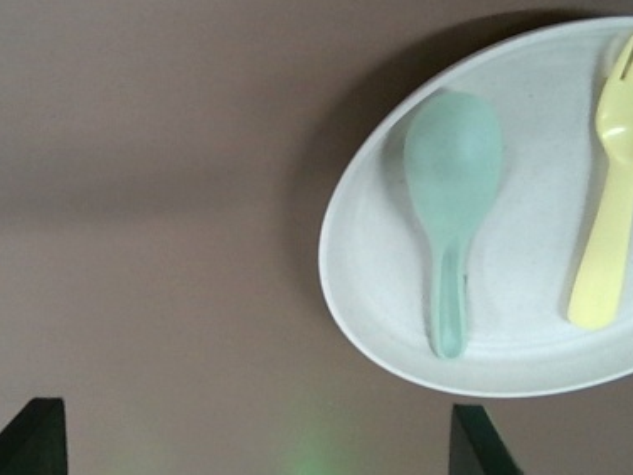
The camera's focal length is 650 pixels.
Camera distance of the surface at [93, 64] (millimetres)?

235 millimetres

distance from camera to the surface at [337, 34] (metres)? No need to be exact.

0.23 metres

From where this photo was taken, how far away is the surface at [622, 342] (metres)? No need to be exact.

0.33 metres

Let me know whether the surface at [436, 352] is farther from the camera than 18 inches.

No

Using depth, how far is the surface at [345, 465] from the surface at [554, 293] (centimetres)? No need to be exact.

18 centimetres

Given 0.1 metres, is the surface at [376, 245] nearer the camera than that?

No

